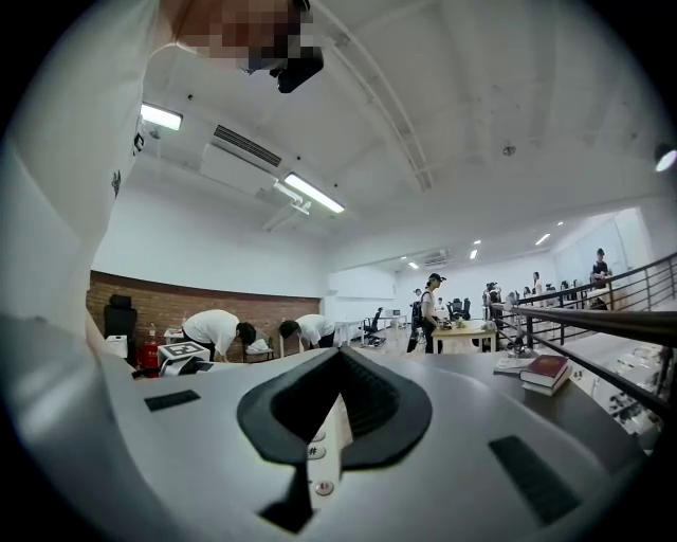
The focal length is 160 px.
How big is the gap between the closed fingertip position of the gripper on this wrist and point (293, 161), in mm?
2966

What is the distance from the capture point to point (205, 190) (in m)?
2.351

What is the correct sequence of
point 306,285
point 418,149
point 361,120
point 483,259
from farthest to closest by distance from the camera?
1. point 483,259
2. point 306,285
3. point 418,149
4. point 361,120

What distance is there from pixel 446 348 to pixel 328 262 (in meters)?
3.700

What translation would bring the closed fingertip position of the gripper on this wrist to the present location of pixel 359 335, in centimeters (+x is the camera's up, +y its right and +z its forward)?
(-216.2, 66.6, 497.7)

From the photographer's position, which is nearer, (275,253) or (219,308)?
(219,308)

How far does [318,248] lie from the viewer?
4.402 m

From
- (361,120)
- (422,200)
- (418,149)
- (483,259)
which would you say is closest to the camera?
(361,120)

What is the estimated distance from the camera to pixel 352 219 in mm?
4011

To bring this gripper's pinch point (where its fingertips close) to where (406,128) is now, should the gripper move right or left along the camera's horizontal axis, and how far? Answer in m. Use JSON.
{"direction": "right", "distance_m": 0.974}

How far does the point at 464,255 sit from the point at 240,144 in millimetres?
7023

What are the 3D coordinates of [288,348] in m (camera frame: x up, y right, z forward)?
(-1.808, -1.151, 3.298)

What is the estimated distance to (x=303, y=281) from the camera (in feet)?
12.605

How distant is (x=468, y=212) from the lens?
240.2 centimetres

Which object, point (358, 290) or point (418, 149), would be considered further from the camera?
point (358, 290)

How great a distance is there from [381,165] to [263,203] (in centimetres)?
258.7

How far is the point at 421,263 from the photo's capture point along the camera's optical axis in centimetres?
572.9

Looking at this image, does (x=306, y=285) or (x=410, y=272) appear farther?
(x=410, y=272)

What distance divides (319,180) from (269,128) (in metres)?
1.295

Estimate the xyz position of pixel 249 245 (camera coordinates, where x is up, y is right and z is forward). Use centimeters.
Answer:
(48.1, -184.0, 299.6)

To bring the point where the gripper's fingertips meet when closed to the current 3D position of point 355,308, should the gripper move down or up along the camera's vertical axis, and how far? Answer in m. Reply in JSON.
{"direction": "down", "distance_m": 1.257}

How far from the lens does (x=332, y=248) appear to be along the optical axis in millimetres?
4394

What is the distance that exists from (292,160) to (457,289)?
6938mm

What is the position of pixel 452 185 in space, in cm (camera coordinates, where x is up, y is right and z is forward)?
(165.2, 224.9, 259.1)

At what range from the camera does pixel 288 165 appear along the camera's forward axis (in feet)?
7.847

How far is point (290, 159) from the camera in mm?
2265

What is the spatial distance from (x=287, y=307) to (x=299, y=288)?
542 millimetres
